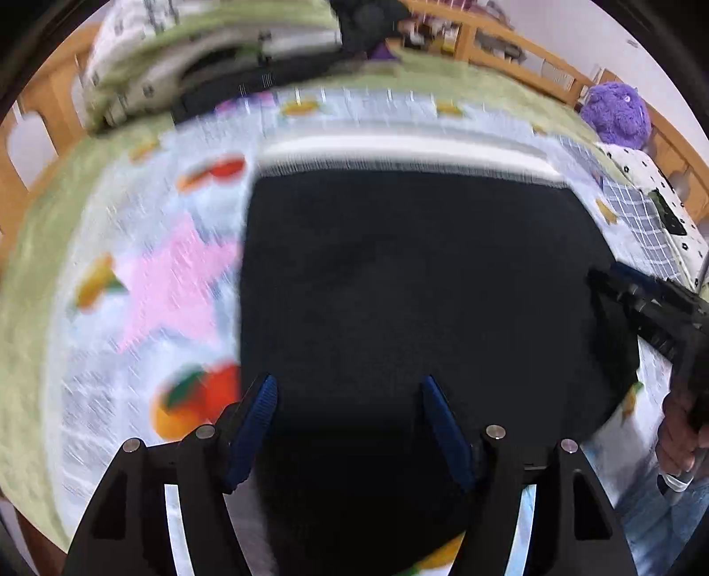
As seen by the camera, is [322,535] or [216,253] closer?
[322,535]

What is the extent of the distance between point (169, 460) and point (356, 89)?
54.8 centimetres

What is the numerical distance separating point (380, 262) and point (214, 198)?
18.3 centimetres

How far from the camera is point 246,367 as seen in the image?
13.1 centimetres

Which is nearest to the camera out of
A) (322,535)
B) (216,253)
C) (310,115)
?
(322,535)

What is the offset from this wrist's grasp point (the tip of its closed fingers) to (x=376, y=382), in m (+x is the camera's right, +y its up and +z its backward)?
(0.013, -0.001, 0.005)

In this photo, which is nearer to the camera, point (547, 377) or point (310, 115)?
point (547, 377)

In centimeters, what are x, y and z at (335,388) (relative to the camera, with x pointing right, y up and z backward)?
(-0.7, -3.8, -12.4)

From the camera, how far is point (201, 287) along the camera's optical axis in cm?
18.0

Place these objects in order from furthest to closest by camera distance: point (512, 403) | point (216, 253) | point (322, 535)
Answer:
point (216, 253) > point (512, 403) > point (322, 535)

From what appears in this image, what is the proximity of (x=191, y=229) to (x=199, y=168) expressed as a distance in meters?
0.10

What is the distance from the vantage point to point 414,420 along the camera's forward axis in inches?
4.65

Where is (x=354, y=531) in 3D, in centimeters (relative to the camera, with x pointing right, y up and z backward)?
(0.2, -10.5, -9.6)

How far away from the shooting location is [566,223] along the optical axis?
0.564 feet

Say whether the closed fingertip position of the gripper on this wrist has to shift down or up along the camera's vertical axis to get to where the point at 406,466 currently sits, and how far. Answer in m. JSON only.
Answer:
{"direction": "down", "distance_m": 0.039}

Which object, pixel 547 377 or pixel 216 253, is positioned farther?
pixel 216 253

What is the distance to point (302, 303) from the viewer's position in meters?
0.14

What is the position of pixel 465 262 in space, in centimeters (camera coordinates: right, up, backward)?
(6.8, 2.6, -14.8)

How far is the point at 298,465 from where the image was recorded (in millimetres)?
110

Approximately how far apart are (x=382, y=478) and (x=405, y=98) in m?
0.51

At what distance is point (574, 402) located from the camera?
0.12 m

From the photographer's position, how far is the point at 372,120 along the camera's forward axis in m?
0.30

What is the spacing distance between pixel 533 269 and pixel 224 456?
0.19 meters

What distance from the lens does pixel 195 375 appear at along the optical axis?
0.15 metres

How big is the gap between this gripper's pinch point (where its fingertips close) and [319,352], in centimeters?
1.9

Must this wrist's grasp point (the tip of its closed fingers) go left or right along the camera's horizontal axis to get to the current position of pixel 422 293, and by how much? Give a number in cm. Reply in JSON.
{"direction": "right", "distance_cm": 3.9}
